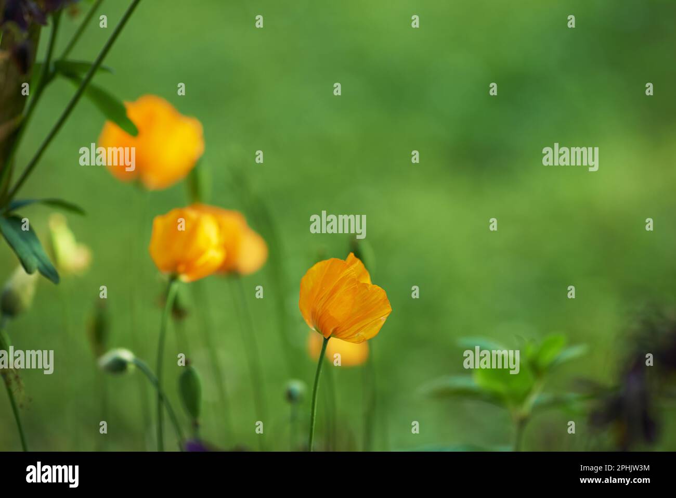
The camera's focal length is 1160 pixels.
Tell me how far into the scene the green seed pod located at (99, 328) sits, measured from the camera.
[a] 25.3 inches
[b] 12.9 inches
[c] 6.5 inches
[a]
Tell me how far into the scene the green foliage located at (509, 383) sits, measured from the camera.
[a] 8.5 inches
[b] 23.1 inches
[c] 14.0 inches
[b]
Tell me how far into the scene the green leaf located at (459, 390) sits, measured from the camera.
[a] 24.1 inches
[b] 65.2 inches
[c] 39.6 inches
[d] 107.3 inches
[a]
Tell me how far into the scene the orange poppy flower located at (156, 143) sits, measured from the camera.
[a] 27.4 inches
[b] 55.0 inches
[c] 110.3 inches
[a]
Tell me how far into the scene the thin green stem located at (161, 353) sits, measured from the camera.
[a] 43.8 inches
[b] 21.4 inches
[b]
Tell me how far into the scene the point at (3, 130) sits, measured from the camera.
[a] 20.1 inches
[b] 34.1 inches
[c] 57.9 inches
[a]
